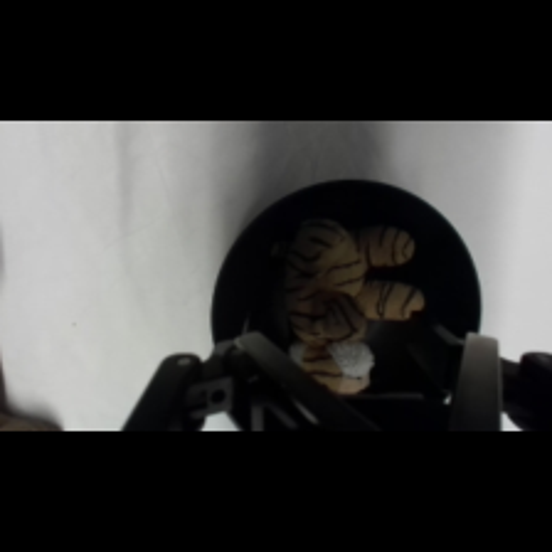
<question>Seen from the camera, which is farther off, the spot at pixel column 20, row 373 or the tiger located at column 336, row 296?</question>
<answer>spot at pixel column 20, row 373</answer>
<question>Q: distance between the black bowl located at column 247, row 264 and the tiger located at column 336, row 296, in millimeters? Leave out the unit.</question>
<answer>66</answer>
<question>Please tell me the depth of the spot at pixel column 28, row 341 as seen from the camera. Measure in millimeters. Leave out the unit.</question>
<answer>244</answer>
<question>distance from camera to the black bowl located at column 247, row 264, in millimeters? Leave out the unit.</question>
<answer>212</answer>
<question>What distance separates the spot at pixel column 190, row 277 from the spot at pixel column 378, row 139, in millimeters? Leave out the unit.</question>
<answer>185</answer>
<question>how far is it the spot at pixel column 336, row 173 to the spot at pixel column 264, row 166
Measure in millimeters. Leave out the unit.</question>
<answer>57</answer>
